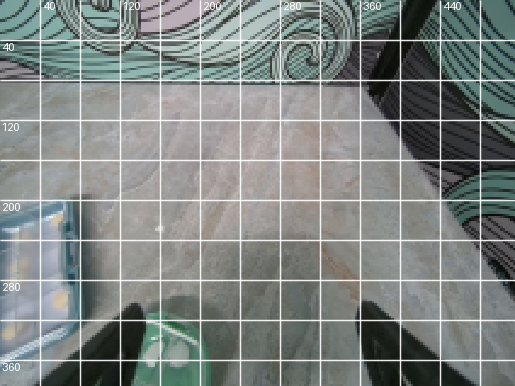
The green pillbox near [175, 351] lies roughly 3 inches from the fingertips.
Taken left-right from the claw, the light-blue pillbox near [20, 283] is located 7 inches left.
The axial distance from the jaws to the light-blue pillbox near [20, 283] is 2 inches.
